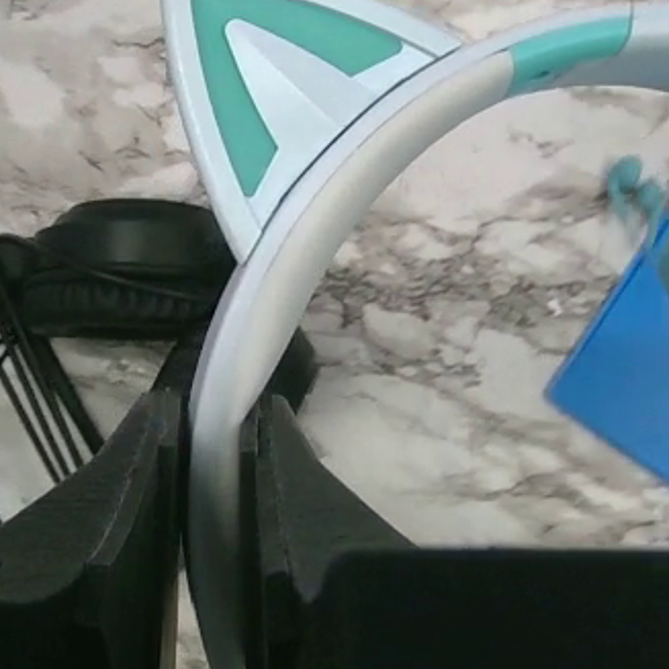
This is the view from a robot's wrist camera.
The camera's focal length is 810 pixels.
**Determine the axial distance between the fingertips and the teal headphones seen at (314, 91). (Unit: centimetres) Answer in a sentence.**
The teal headphones seen at (314, 91) are 4.0 centimeters ahead.

**On which side, left or right, of the fingers is the teal headphones seen at (314, 91)? Answer in a sentence.**
For the teal headphones seen at (314, 91), it's right.

**Approach-axis distance from fingertips to the black headphones seen at (121, 269), please. (Unit: centimetres) Tell me briefly.**
13.5 centimeters in the pointing direction.

**can u tell if the black headphones seen at (121, 269) is left or right of gripper
Tell me briefly.**
Left for the black headphones seen at (121, 269).

**left or right for the cat ear
Answer in a sentence.**
That's right.

**What's the z-distance of the cat ear from the camera? (Unit: centimetres) Answer in a sentence.**
I'd say 14.3 centimeters.

